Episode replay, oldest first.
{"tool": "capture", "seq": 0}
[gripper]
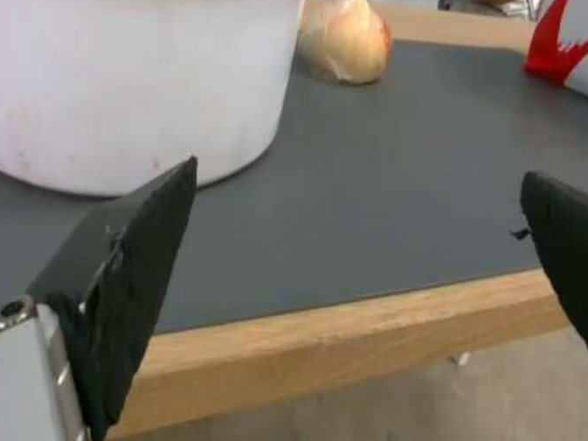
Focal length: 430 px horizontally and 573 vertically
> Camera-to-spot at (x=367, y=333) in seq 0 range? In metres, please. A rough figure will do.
Around 0.20 m.
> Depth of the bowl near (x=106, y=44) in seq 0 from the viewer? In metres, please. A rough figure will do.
Around 0.20 m.
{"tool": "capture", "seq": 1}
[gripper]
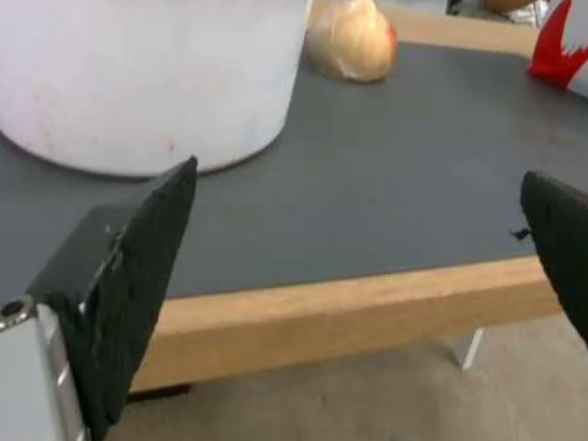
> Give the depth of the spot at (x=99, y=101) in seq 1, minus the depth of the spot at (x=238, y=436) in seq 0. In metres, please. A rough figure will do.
-0.81 m.
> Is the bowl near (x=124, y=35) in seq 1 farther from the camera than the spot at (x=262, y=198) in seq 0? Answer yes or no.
No.
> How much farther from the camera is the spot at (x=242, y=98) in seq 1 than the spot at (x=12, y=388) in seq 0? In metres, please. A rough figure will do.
0.19 m.
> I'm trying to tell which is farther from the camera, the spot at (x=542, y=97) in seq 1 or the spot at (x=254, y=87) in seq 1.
The spot at (x=542, y=97) in seq 1.
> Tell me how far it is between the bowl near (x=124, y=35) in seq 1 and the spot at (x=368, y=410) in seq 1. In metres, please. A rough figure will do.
Around 1.06 m.
